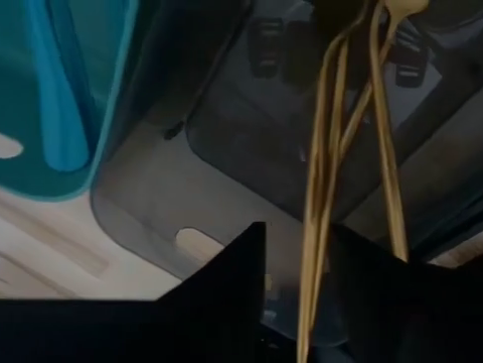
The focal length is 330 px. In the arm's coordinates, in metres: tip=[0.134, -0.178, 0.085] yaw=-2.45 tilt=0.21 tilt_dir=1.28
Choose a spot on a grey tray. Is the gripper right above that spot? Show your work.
Grey tray: pixel (250, 131)
Spot straight below the gripper: (312, 182)
Offset right in the picture ≈ -0.043 m
Offset up in the picture ≈ 0.004 m
Picture right, in the arm's axes = (cos(yaw), sin(yaw)) = (cos(-2.45), sin(-2.45)) = (-0.770, -0.638)
Picture up, in the arm's axes = (-sin(yaw), cos(yaw)) = (0.638, -0.770)
Move = offset right · picture right + offset up · picture up = -0.043 · (-0.770, -0.638) + 0.004 · (0.638, -0.770) = (0.036, 0.024) m
Target = tip + move = (0.134, -0.178) + (0.036, 0.024) = (0.170, -0.154) m
Length of the move = √(0.036² + 0.024²) = 0.043 m
Lined up (within 0.02 m)? 0.043 ≥ 0.02, so no
